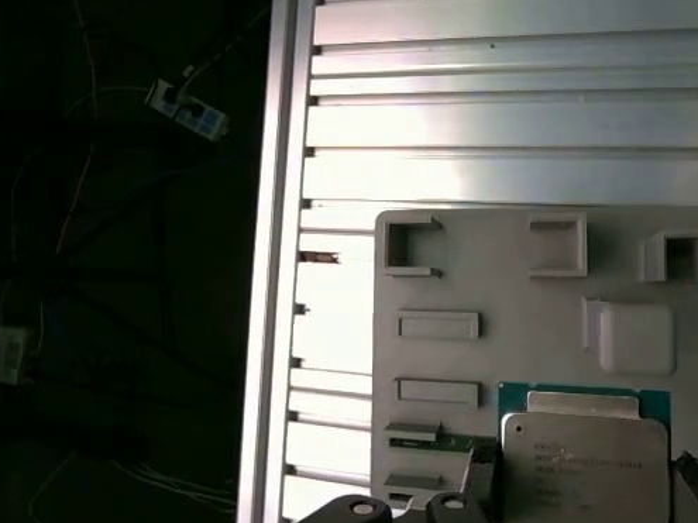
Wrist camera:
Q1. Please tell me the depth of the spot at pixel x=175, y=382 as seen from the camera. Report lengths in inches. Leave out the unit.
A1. 51.0

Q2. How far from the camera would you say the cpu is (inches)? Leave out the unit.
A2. 6.0

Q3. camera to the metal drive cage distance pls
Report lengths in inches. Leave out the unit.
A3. Metal drive cage not visible

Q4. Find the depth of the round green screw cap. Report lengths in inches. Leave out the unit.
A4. Not in frame

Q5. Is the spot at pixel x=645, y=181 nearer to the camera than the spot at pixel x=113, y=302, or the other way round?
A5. spot at pixel x=645, y=181

